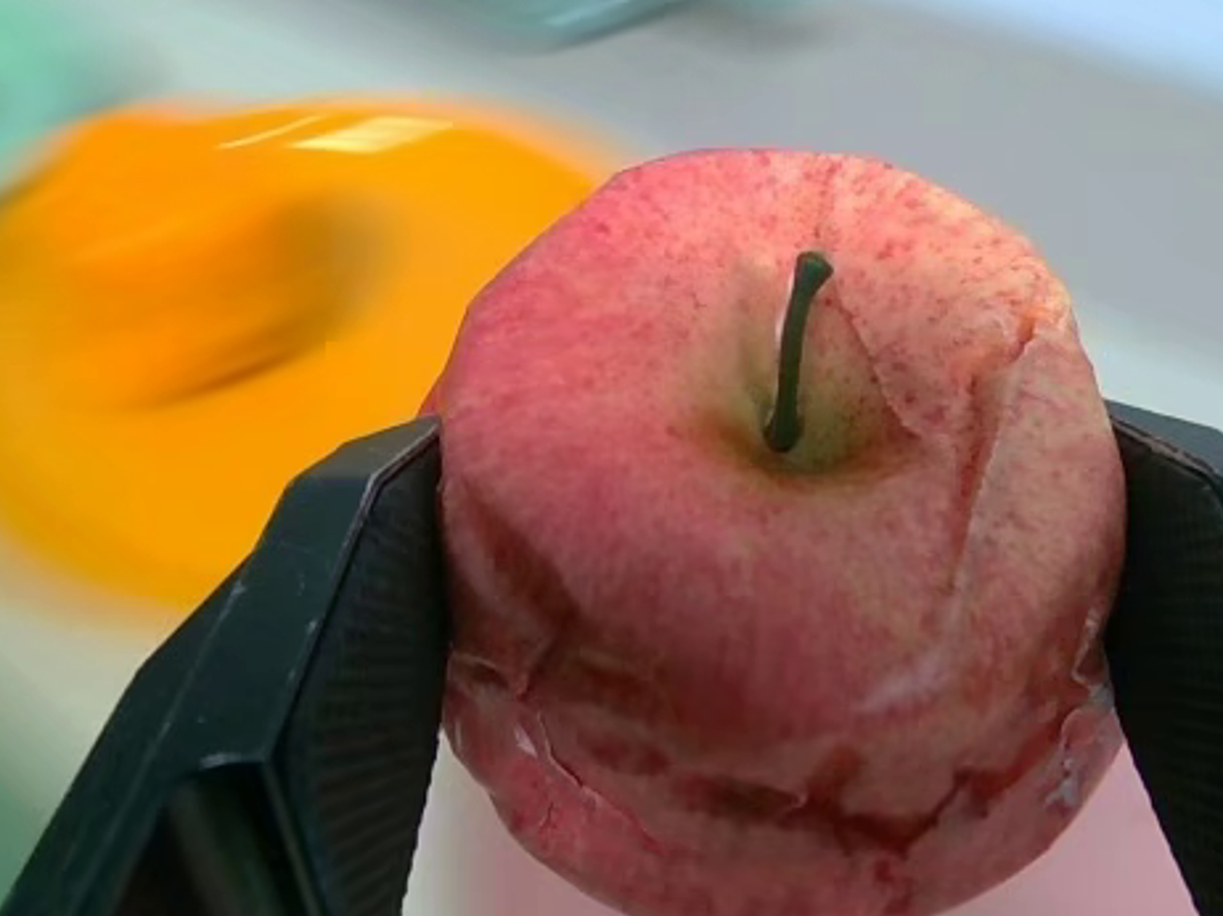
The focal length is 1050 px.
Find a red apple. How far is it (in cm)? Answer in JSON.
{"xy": [779, 694], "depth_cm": 7.0}
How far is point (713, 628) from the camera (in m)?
0.07
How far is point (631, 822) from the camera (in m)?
0.08
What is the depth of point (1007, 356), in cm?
8.4
